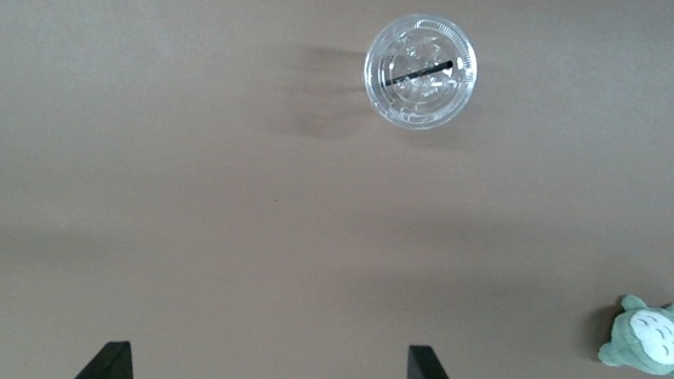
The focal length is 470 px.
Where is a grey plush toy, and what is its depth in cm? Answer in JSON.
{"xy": [649, 336], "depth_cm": 54.2}
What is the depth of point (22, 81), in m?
0.544
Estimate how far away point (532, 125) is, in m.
0.554
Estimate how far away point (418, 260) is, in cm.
58.2
